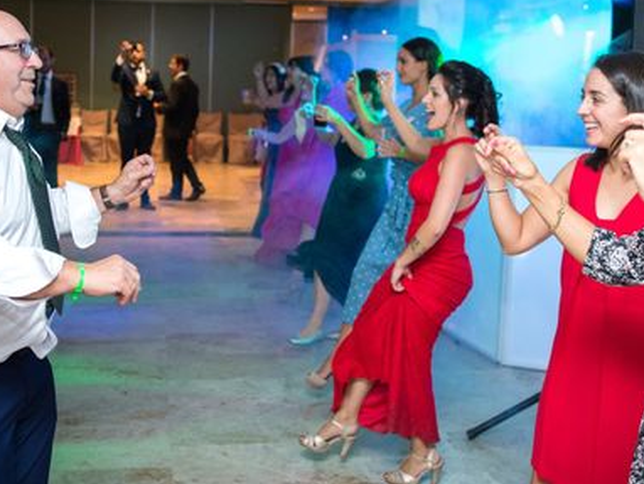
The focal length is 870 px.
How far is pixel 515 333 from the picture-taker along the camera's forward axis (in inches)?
185

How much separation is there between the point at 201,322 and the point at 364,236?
1.16 metres

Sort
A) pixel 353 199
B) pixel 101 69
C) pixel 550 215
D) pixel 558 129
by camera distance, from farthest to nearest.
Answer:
pixel 101 69 > pixel 558 129 > pixel 353 199 > pixel 550 215

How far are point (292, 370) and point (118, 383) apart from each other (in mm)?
878

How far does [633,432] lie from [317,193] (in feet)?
14.2

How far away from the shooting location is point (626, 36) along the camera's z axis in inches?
143

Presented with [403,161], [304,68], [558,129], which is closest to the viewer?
[403,161]

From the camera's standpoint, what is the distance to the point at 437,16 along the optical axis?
10.7 metres

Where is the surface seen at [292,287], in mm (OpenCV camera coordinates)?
(-205, 309, 5984)

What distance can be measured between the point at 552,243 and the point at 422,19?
21.9 feet

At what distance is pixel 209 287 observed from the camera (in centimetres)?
602

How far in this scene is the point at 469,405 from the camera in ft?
13.5

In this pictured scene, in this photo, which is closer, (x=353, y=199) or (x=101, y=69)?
(x=353, y=199)

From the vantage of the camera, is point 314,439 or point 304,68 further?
point 304,68

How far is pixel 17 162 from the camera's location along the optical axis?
1.94 meters

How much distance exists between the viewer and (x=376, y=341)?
3220 mm

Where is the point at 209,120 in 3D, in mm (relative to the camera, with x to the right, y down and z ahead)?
(-2013, -2182, 15427)

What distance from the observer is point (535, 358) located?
4.70 meters

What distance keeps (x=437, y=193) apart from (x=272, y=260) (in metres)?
3.86

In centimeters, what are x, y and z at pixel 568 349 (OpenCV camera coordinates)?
(59, 26, 218)

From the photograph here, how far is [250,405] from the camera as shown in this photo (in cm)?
391

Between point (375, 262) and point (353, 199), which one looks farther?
point (353, 199)

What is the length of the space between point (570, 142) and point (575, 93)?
1069 mm
